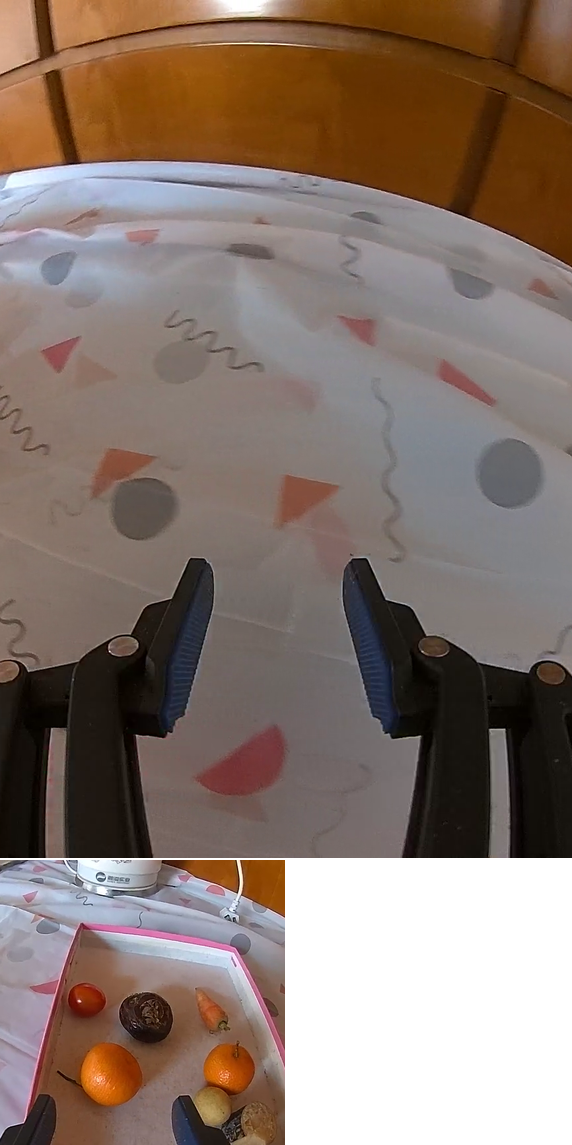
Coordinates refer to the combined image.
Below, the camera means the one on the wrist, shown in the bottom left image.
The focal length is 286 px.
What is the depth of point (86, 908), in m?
0.378
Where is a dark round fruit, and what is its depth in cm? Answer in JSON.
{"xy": [145, 1017], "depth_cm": 22.1}
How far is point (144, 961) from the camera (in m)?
0.312
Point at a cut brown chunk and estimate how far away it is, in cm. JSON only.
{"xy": [254, 1123], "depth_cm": 16.6}
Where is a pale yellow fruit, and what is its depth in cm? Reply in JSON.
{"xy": [212, 1105], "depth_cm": 17.7}
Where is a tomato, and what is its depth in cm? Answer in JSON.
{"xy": [86, 999], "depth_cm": 23.1}
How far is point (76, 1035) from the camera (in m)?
0.230
